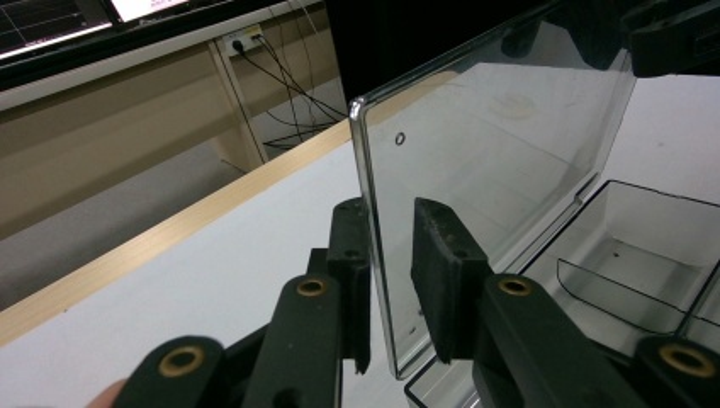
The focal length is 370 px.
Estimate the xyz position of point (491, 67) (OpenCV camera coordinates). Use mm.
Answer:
(38, -40, 106)

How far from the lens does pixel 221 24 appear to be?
55.25 inches

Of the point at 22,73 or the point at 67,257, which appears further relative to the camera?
the point at 67,257

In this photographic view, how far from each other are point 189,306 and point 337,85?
70.91 inches

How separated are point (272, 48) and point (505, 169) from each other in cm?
168.4

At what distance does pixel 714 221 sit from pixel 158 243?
1.494ft

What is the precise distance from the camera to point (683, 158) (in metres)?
0.29

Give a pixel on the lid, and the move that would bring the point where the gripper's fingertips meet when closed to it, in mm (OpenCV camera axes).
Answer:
(493, 145), offset (38, -28, 17)

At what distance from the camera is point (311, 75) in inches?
70.92

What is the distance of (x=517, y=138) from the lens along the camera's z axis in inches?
5.68

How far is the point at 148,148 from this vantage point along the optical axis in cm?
147.9

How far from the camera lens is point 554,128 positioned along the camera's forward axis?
167 mm

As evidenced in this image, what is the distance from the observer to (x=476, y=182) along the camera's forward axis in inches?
5.30

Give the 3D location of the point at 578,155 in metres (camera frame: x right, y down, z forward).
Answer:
(0.119, -0.027, 0.200)

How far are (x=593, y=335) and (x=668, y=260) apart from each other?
0.252 feet

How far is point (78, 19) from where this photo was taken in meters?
1.53

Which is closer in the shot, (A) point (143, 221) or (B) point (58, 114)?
(B) point (58, 114)

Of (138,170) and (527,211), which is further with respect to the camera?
(138,170)
